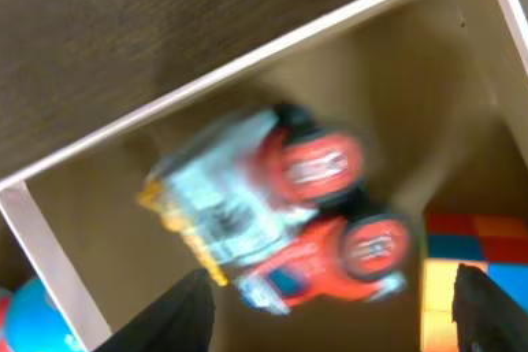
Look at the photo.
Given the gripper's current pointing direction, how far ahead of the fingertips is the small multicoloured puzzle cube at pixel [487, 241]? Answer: 9.4 centimeters
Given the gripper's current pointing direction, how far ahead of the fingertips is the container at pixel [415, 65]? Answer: 14.4 centimeters
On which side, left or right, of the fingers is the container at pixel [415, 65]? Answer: right
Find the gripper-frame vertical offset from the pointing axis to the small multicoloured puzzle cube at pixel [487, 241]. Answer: down by 6.1 centimeters
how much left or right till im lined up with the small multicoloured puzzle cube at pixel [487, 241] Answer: right by 7.6 centimeters
